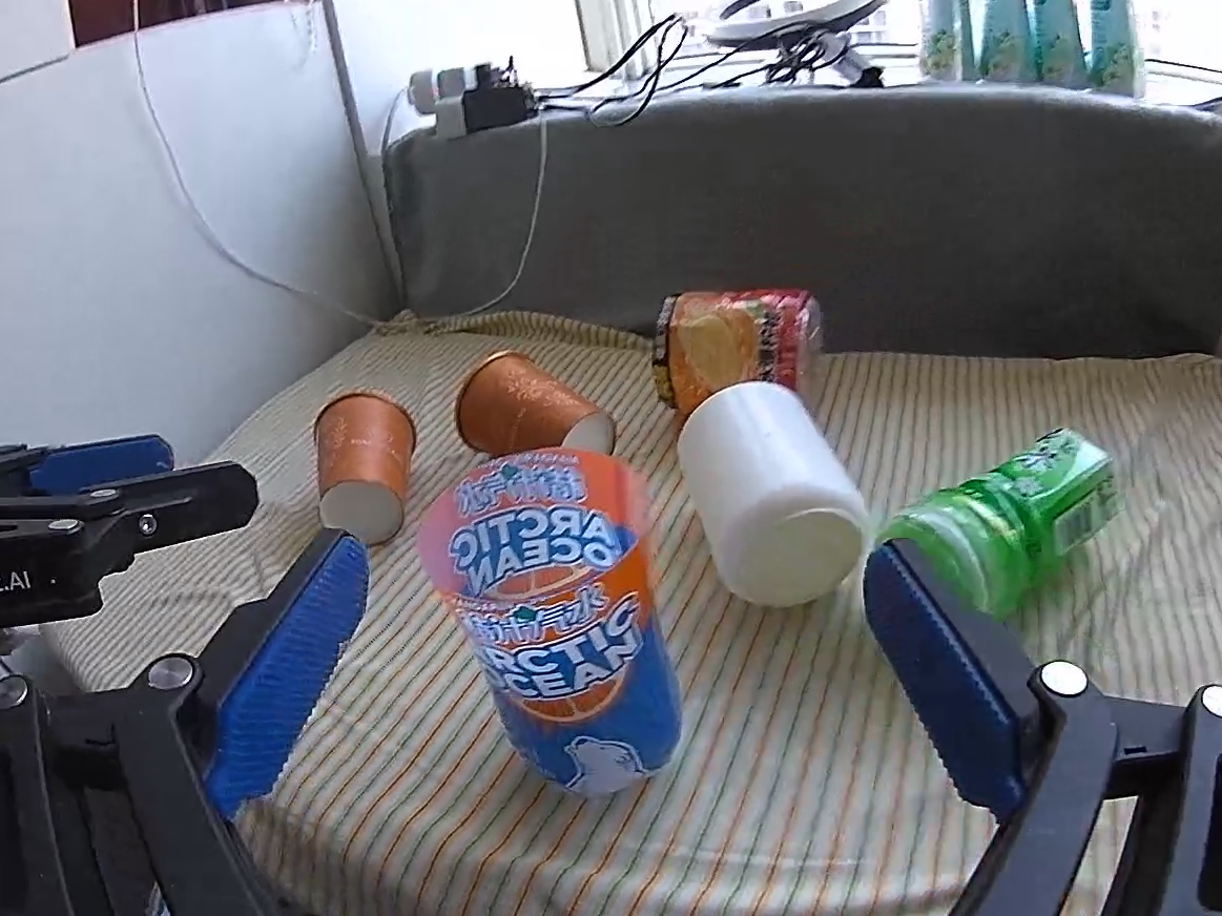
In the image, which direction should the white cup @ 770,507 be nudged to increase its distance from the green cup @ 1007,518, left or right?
Left

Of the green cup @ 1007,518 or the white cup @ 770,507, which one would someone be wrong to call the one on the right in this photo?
The white cup

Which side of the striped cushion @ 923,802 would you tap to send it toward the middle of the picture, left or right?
Right

